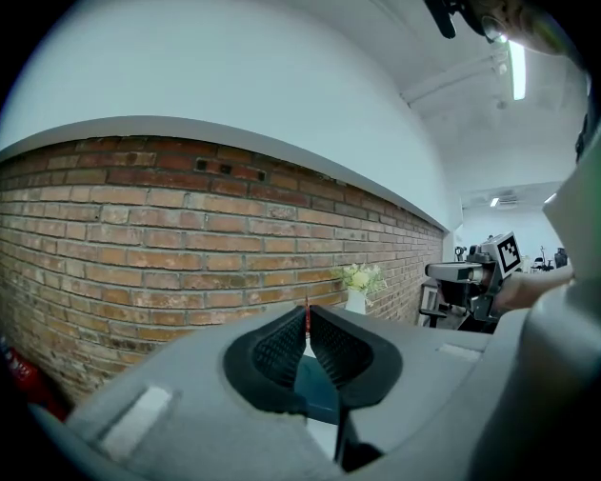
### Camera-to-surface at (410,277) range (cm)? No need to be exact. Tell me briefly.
Maybe 107 centimeters.

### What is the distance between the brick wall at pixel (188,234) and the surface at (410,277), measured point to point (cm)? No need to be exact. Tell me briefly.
About 151 centimeters, straight-line.

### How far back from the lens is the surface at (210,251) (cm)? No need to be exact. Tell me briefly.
It's 39 centimeters away.

